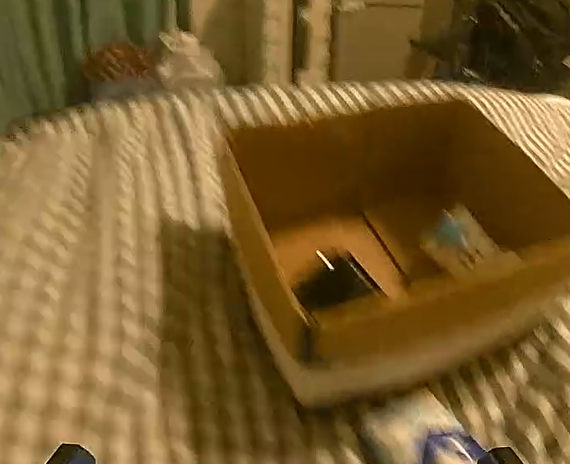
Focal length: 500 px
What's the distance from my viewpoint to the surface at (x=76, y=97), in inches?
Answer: 85
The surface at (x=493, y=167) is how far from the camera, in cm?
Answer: 38
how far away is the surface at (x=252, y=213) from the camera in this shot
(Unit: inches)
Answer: 11
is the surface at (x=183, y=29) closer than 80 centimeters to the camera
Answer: no
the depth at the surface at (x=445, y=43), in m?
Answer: 1.51
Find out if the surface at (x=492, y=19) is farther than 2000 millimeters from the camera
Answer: no
